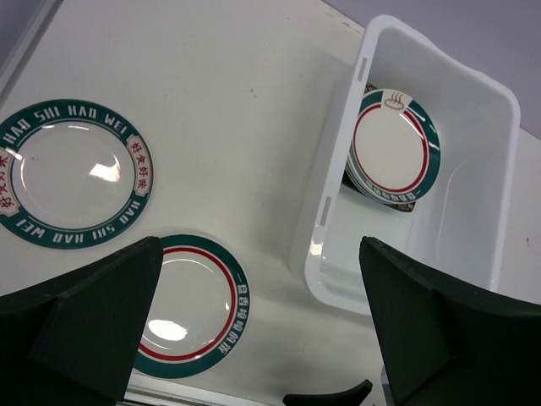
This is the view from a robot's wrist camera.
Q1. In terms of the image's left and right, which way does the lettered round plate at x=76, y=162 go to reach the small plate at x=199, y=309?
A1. right

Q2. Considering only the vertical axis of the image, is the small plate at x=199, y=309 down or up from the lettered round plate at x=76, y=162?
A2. down

